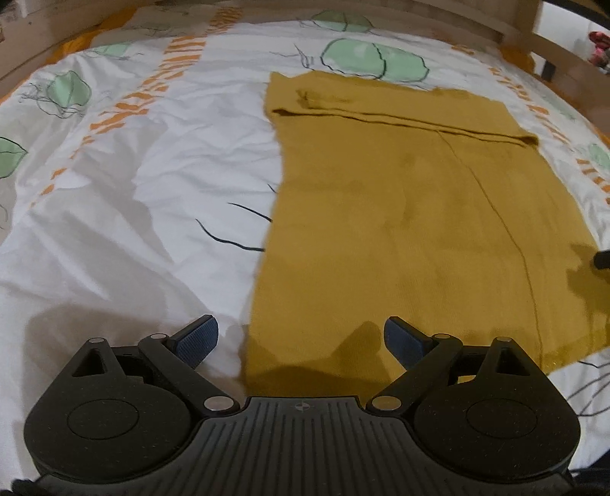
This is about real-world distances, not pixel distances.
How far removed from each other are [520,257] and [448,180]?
0.343 feet

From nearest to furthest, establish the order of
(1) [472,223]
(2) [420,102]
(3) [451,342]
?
(3) [451,342], (1) [472,223], (2) [420,102]

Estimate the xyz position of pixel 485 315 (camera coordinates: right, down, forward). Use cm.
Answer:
(12.6, 4.1, 16.2)

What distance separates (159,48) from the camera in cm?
49.2

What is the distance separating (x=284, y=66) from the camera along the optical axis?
0.442 m

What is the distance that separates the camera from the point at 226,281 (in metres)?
0.182

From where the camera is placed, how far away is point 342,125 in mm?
300

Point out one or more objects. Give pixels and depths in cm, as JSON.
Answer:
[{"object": "white bedcover", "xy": [134, 214], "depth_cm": 19.4}, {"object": "mustard garment", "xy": [400, 214], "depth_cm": 21.4}]

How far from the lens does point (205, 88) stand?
0.363 meters

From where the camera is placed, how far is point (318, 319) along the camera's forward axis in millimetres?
161

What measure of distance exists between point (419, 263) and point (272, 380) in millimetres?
124

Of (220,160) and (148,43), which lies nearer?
(220,160)

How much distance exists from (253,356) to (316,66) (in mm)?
548

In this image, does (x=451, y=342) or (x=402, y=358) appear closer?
(x=451, y=342)

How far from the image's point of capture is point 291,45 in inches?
20.52

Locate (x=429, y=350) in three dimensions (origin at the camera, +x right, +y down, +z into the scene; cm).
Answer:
(4.8, 3.6, 9.6)

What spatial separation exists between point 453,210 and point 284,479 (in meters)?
0.239

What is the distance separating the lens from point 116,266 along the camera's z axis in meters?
0.144
